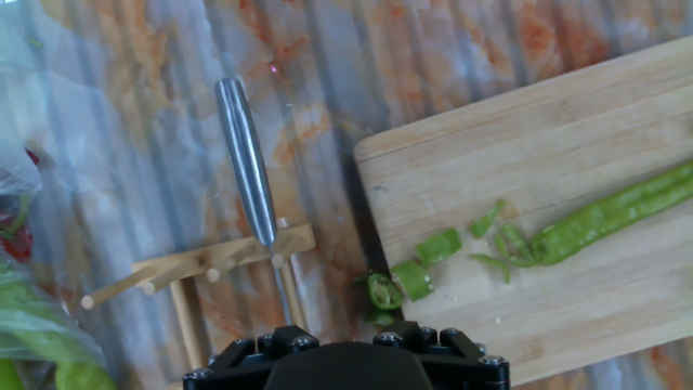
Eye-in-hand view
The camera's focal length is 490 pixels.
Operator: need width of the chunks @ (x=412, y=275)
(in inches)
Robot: It's about 1.0 inches across.
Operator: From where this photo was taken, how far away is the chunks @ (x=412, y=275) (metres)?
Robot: The depth is 0.395 metres.
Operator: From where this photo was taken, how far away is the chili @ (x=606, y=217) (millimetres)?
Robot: Somewhere near 376 millimetres.
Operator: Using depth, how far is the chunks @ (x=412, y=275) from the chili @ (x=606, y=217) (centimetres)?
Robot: About 15.5 centimetres apart.
